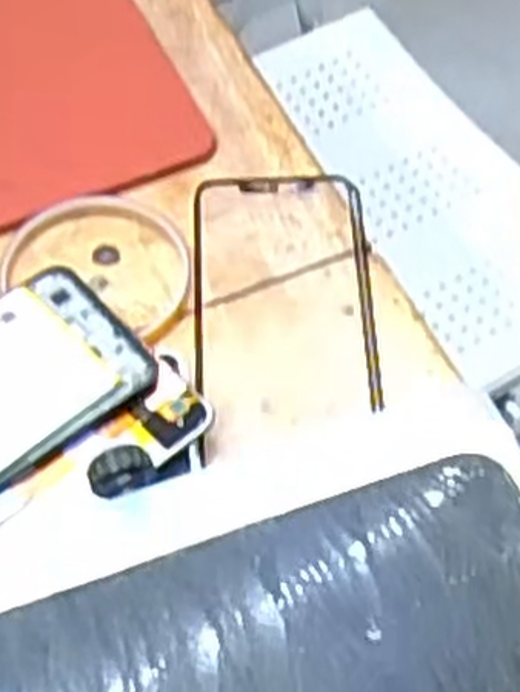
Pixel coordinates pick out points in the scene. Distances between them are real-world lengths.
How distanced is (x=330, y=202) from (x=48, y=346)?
15.1 centimetres

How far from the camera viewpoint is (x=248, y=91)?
1.793 ft

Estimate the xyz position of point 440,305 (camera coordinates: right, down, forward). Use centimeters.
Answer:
(13.3, -3.0, 83.9)

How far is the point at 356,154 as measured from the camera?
914 mm

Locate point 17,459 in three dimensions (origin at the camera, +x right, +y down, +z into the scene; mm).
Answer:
(-90, 42, 407)

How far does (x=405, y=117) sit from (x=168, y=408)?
57.0 centimetres

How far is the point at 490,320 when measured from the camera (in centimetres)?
83.6

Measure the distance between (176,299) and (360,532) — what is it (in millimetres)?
223

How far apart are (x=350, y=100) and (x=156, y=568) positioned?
729 millimetres

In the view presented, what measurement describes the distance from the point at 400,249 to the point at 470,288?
0.061 metres

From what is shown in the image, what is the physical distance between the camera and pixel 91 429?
418mm

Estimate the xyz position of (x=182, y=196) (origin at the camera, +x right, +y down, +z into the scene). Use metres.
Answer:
(-0.036, -0.068, 0.506)

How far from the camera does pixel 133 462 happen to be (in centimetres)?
29.9

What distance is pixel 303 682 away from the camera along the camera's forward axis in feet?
0.824

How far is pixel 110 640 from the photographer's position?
0.842ft

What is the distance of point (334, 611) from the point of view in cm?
26.1

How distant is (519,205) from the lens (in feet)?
2.950
